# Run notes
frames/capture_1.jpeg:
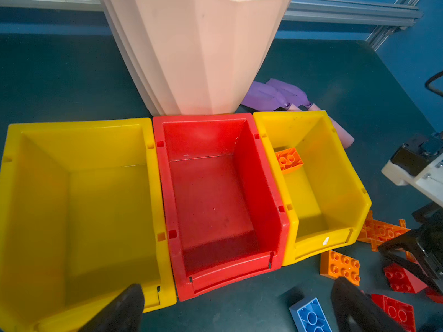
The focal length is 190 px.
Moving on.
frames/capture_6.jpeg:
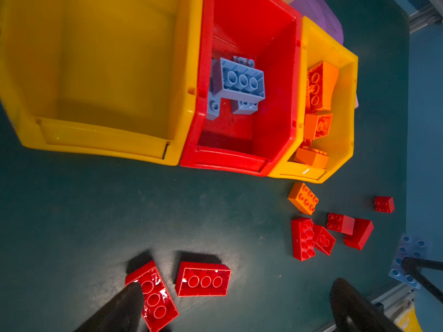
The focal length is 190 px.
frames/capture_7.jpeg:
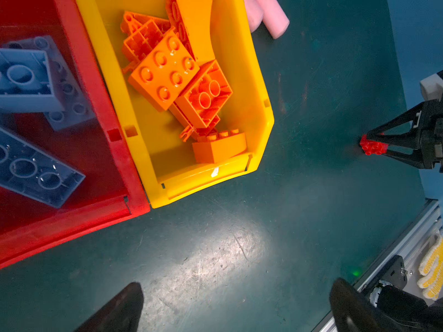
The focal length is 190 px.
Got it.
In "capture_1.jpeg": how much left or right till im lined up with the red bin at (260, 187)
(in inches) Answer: 1.3 inches to the right.
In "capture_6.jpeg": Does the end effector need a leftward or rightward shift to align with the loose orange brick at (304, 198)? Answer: Right.
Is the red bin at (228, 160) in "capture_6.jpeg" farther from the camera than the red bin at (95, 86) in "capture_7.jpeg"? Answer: Yes.
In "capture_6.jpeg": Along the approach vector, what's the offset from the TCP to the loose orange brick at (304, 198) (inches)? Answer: 7.8 inches.
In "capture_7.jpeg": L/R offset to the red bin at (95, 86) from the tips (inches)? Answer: 3.2 inches to the left.
